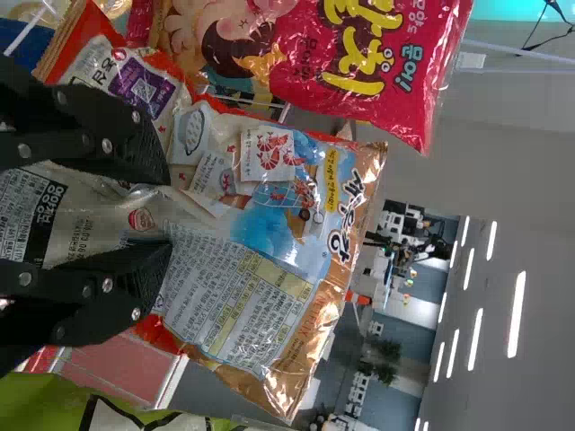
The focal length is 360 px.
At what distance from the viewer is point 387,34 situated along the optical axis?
23.5cm

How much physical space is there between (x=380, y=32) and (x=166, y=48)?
140mm

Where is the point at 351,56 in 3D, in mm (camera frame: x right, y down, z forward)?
(40, -105, 234)

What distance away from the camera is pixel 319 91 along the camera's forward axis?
0.771 feet

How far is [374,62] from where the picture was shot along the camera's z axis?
9.30 inches

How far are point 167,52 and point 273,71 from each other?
0.069m

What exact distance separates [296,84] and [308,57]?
0.019m

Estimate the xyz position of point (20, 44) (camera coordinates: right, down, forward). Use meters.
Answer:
(-0.175, -0.110, 0.227)

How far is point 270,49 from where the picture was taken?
0.741ft

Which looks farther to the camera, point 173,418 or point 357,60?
point 357,60

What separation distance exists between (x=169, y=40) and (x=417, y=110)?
17.1cm

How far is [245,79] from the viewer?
22.9cm

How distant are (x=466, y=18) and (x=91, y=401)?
0.332 metres

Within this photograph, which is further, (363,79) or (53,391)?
(363,79)

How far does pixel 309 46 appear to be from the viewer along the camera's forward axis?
9.04 inches

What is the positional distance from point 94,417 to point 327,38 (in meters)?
0.247

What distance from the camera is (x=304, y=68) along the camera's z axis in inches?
9.10

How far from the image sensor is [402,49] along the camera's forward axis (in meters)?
0.238

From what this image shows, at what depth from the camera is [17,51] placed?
0.748 feet

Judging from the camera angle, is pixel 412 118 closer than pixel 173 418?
No

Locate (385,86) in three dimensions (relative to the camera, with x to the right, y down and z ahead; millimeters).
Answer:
(64, -86, 239)
